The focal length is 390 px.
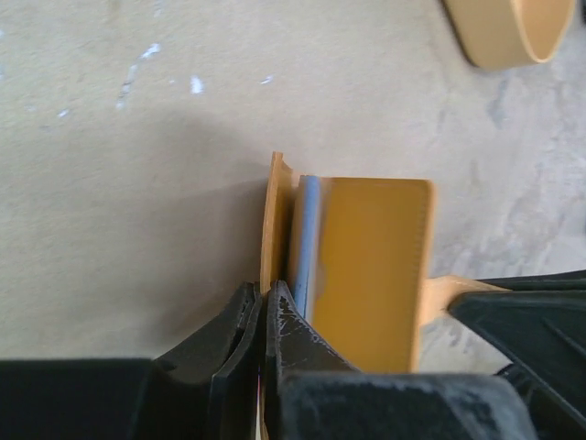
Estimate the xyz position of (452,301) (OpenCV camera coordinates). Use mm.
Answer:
(75, 38, 186)

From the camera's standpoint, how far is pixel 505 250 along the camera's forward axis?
369 millimetres

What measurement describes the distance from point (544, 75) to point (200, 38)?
36.4cm

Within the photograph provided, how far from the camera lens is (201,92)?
167 millimetres

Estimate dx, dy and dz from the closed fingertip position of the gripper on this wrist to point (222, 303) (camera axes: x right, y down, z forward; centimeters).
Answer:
(-2.3, 1.3, 3.6)

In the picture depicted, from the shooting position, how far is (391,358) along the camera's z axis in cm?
15.1

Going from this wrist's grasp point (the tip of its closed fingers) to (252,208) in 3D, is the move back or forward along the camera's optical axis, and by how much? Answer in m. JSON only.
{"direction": "forward", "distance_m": 0.041}

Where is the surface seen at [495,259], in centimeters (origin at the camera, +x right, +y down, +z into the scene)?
(18.4, 3.6, 35.9)

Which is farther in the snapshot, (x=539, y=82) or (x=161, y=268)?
(x=539, y=82)

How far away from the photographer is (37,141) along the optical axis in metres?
0.132

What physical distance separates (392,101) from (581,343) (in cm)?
16.0

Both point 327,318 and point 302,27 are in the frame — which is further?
point 302,27

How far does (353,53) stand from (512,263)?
27.7cm

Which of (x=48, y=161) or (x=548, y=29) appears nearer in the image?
(x=48, y=161)

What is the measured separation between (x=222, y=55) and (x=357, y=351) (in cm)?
13.7

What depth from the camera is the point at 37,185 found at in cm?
13.3

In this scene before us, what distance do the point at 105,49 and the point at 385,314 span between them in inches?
5.65

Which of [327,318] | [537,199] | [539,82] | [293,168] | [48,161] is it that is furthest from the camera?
[537,199]

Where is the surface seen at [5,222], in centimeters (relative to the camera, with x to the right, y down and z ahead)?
(-9.6, 0.1, 12.8)

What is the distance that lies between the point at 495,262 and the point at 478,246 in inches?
1.56

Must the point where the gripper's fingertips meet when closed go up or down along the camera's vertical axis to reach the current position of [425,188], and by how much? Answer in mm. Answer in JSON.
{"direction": "up", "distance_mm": 38}

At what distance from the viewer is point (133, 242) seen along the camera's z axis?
155 mm

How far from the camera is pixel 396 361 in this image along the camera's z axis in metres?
0.151

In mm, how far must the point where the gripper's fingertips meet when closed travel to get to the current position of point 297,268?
18

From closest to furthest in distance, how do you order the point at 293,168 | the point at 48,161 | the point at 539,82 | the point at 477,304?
the point at 48,161 < the point at 477,304 < the point at 293,168 < the point at 539,82

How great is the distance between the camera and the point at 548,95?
39.3cm

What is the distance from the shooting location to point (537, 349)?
17.4 cm
